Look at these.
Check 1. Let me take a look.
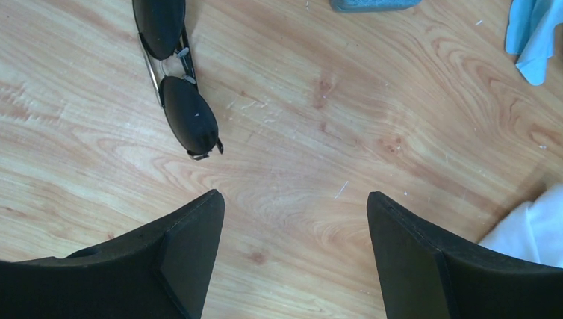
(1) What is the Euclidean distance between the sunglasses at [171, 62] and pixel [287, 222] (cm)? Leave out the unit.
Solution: 17.3
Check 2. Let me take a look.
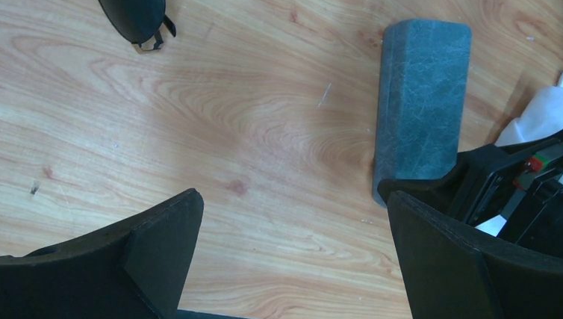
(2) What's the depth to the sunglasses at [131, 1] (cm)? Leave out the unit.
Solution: 18.9
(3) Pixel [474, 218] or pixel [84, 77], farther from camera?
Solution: pixel [84, 77]
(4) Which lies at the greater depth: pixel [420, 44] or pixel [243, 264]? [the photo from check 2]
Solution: pixel [243, 264]
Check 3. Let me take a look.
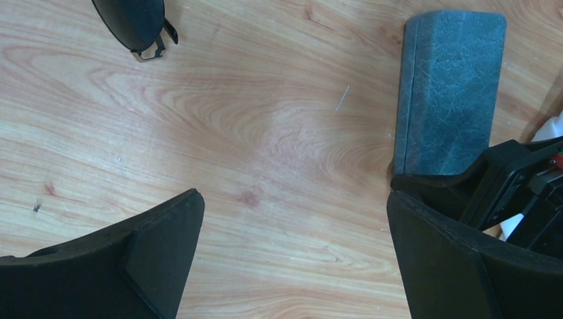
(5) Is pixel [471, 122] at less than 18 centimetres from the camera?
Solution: Nope
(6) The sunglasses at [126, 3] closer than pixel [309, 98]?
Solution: Yep
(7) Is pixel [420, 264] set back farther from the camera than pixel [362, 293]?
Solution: Nope
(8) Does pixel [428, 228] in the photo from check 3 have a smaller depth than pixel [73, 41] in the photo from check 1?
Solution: Yep
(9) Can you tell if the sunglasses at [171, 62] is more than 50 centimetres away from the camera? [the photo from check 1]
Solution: Nope
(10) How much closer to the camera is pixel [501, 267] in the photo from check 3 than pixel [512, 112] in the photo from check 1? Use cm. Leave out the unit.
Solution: 25.4
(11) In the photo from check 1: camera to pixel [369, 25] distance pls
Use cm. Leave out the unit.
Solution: 26.8
